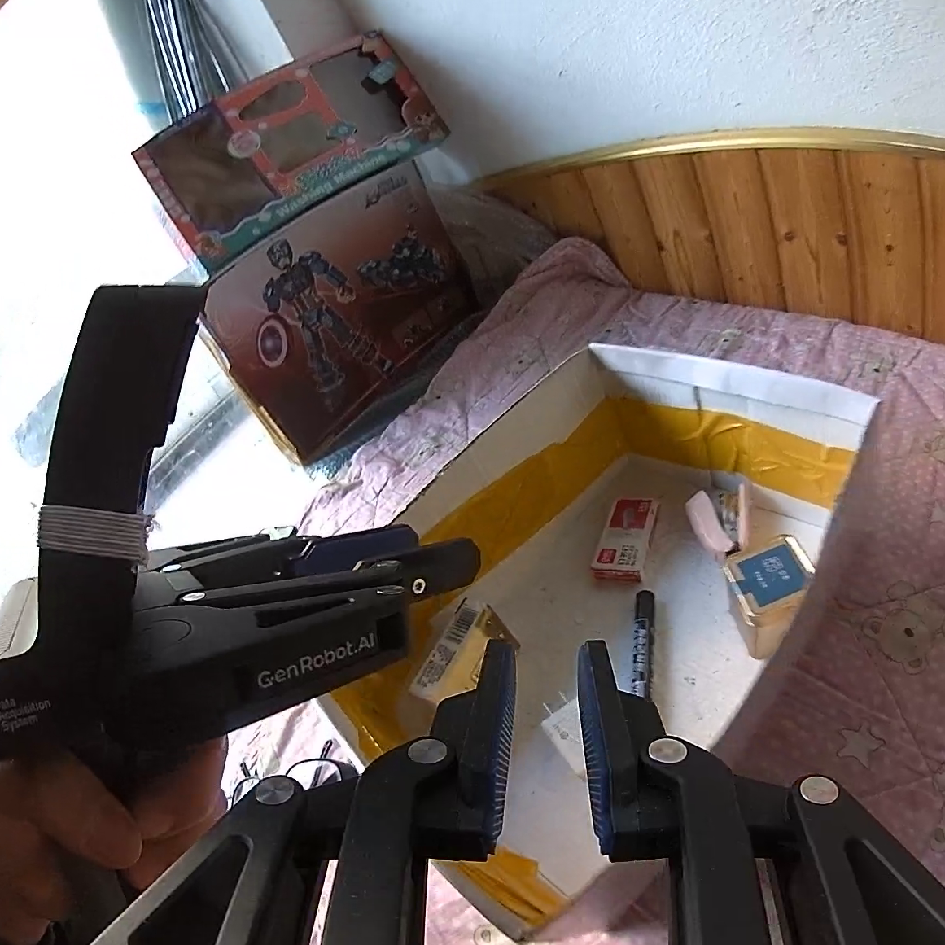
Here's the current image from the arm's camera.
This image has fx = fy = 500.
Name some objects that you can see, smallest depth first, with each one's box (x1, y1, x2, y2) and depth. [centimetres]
- yellow small box: [724, 535, 814, 659], 25.9 cm
- black marker pen: [631, 590, 655, 699], 32.6 cm
- red white small box: [591, 498, 659, 582], 35.8 cm
- white cardboard box: [322, 344, 877, 939], 37.6 cm
- red toy box: [206, 162, 474, 463], 66.1 cm

